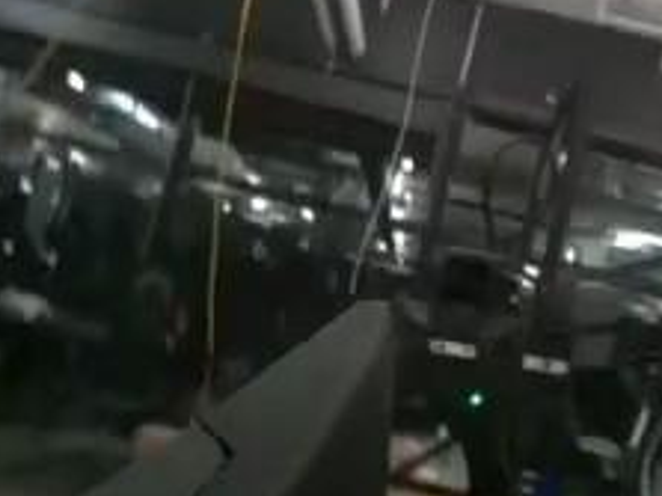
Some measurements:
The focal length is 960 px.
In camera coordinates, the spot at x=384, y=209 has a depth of 4.89m.
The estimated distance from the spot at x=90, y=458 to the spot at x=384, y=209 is 1.85m.
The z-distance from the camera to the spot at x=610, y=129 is 4.89m.
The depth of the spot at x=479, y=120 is 4.94m.
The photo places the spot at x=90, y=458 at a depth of 4.87m.
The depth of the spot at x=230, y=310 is 4.78m.
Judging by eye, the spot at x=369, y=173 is 4.91m from the camera.
